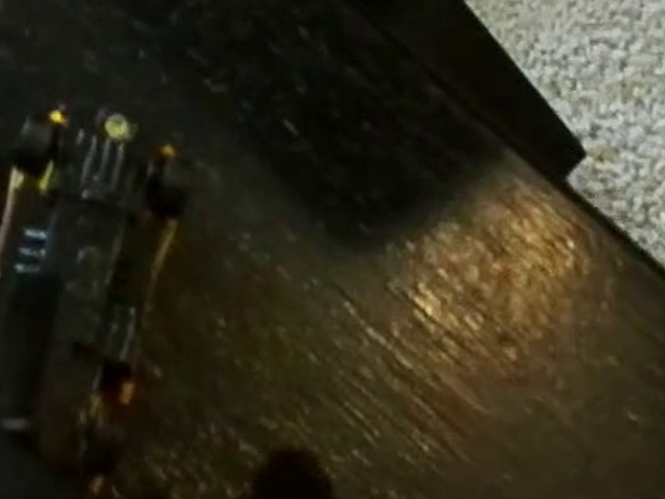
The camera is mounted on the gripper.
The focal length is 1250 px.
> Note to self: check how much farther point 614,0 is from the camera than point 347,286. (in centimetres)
51.6
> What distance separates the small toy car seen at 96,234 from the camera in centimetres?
21.4
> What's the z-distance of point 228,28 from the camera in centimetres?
24.2
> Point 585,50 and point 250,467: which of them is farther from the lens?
point 585,50
